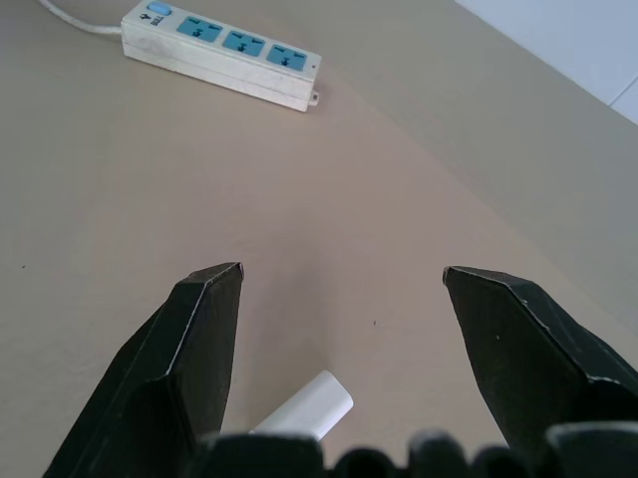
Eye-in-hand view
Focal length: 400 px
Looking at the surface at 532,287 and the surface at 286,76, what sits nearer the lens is the surface at 532,287.
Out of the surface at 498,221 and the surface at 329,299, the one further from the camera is the surface at 498,221.
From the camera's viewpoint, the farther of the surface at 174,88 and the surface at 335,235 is the surface at 174,88.
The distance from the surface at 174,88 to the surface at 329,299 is 23.6 cm.
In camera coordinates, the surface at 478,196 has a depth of 38.7 cm.
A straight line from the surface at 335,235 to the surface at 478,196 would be 17.4 cm long.
